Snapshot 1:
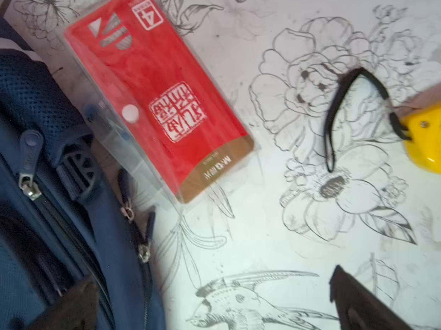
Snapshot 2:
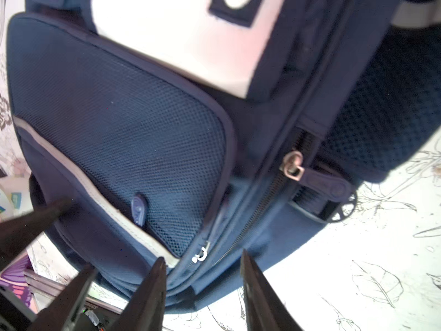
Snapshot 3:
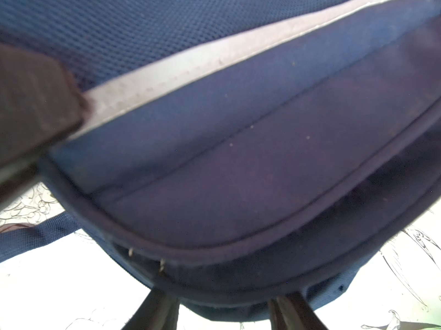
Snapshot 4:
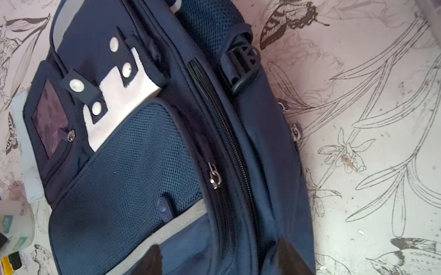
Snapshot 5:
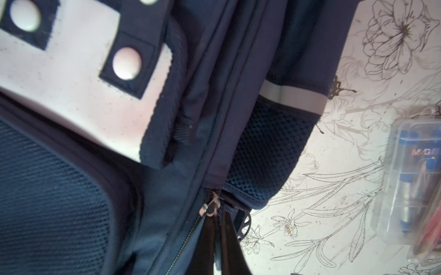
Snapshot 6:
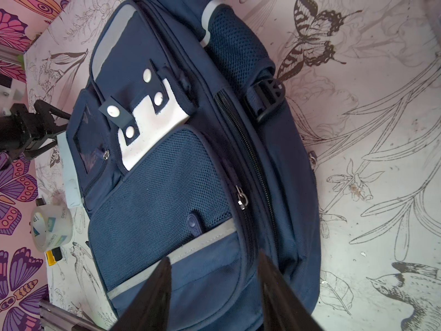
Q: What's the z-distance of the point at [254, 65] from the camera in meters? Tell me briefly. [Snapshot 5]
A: Roughly 0.078 m from the viewpoint.
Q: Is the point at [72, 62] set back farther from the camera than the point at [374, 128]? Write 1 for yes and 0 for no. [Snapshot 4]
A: 1
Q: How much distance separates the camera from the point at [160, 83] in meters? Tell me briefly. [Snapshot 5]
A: About 0.066 m.
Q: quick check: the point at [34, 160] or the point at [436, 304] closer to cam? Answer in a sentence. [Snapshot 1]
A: The nearer one is the point at [34, 160].
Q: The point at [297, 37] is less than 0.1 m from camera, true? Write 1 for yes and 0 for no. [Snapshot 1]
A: 0
